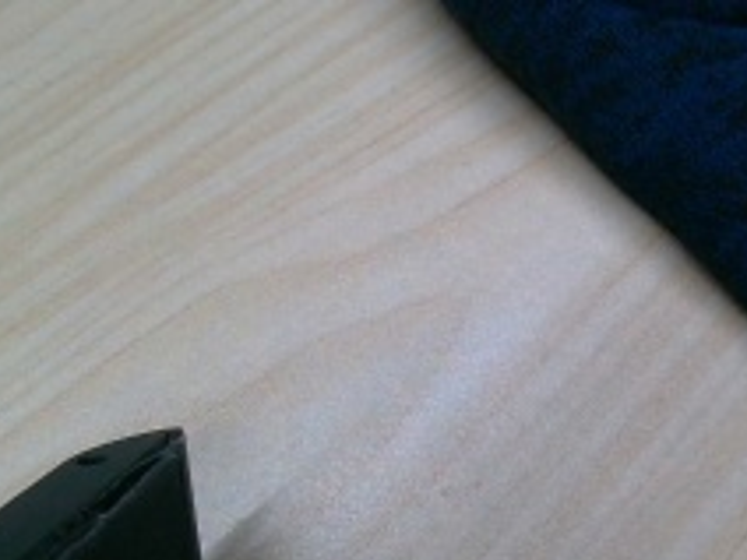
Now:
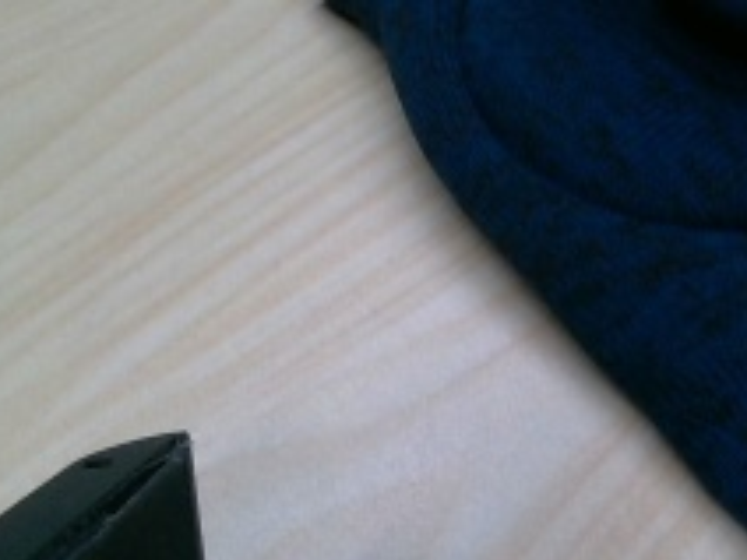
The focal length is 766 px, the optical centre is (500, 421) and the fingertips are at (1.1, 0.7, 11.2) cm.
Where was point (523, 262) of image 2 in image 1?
[533, 71]
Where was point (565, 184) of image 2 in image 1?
out of view
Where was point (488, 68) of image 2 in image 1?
out of view
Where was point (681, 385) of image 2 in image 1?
[707, 181]
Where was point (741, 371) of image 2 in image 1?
out of view
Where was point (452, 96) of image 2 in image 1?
out of view
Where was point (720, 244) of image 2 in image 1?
[746, 36]
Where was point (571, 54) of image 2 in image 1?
out of view
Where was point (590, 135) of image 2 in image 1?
out of view
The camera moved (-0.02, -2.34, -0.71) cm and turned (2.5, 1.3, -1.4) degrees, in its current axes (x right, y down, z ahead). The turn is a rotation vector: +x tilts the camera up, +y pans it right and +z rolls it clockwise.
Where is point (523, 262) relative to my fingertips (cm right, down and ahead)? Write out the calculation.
In image 1: (533, 71)
Lens distortion: small
With the camera's turn undone = (533, 71) rotated by (-2.5, -1.3, 1.4) degrees = (523, 112)
Disparity in y = 112 − 262 = -150 px
Pixels from centre = 112 − 421 = -309 px
Depth = (focal length × move down − pixels from centre × move ahead) / disparity = (766 × (-2.34) − (-309) × (-0.71)) / (-150) = (-1792.44 − 219.39) / (-150) = -2011.83 / (-150) = 13.4 cm
Right of the camera = (x − centre x) × depth / focal length = (523 − 500) × 13.4 / 766 = 0.4 cm
Down from the camera = (y − centre y) × depth / focal length = (262 − 421) × 13.4 / 766 = -2.8 cm
From the fingertips = (right, down, depth) − fingertips = (0.4, -2.8, 13.4) − (1.1, 0.7, 11.2) = (-0.7, -3.5, 2.2) cm
Between the fingers? no
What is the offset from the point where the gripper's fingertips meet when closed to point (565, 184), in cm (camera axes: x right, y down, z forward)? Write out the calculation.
In image 1: out of view, so can't triangulate
Depth by eye ≈ 13.2 cm
Right of the camera = (x − centre x) × depth / focal length = (565 − 500) × 13.2 / 766 = 1.1 cm
Down from the camera = (y − centre y) × depth / focal length = (184 − 421) × 13.2 / 766 = -4.1 cm
From the fingertips = (right, down, depth) − fingertips = (1.1, -4.1, 13.2) − (1.1, 0.7, 11.2) = (0.0, -4.8, 2.0) cm
Between the fingers? no
